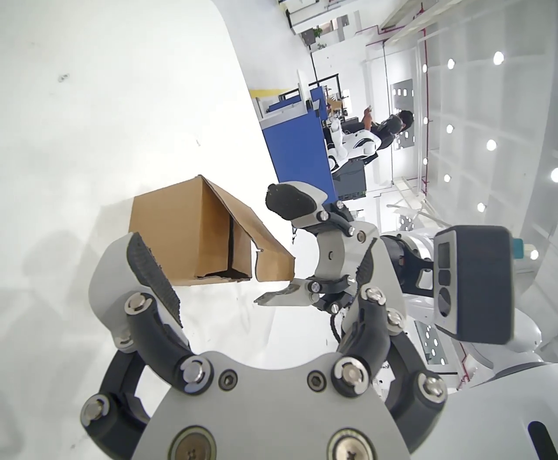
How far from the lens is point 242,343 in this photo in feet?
1.062

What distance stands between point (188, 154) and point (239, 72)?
0.318 metres

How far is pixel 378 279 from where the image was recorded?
0.097 meters

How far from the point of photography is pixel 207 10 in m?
0.353

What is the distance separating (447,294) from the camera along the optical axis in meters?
0.121

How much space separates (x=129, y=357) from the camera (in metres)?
0.072

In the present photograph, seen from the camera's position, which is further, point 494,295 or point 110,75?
point 110,75

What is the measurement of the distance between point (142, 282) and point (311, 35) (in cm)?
717.9

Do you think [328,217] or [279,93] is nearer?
[328,217]

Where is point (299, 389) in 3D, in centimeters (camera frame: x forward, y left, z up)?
(5.6, -0.8, -4.2)

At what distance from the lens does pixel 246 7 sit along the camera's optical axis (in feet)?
8.552

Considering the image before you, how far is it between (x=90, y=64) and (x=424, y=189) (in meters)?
7.376

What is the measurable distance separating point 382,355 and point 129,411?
0.083 metres

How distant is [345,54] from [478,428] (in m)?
7.100

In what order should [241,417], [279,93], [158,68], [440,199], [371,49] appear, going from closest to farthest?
[241,417], [158,68], [279,93], [371,49], [440,199]

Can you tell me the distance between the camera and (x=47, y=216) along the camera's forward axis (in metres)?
0.128

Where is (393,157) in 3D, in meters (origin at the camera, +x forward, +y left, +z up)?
(5.762, -3.440, 2.194)

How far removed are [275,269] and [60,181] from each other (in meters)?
0.168

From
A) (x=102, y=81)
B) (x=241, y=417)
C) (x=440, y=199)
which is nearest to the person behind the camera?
(x=241, y=417)

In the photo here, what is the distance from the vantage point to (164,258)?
15.3 centimetres

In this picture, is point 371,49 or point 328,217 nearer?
point 328,217

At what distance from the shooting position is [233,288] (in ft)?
1.058

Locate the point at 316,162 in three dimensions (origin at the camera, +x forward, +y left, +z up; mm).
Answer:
(1064, -228, 376)
